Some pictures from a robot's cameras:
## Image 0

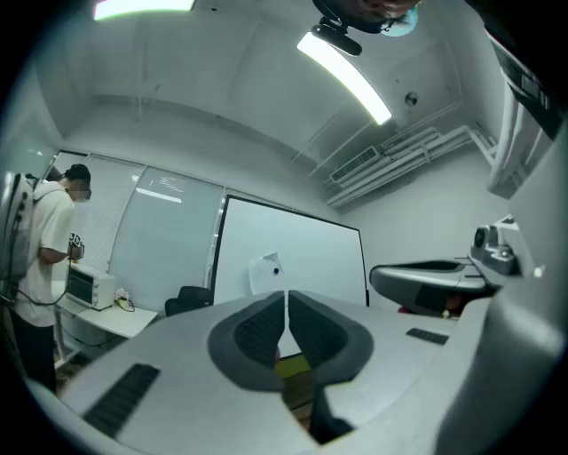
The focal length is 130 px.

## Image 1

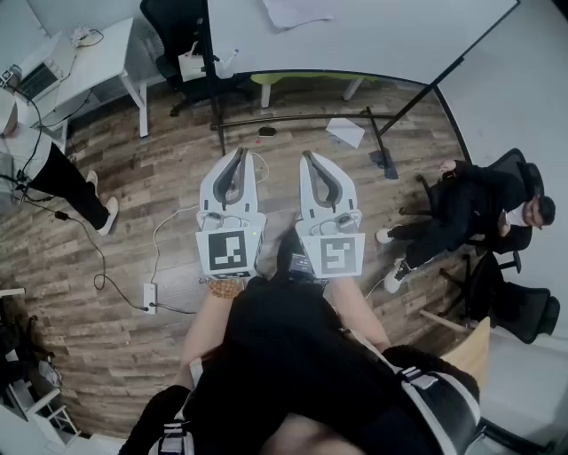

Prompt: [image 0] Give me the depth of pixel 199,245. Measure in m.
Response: It's 1.31m away.

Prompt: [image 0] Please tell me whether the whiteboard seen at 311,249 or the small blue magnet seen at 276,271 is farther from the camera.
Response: Probably the whiteboard.

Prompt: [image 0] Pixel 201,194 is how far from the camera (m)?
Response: The depth is 1.45m.

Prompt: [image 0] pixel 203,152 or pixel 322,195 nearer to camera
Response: Pretty sure it's pixel 203,152.

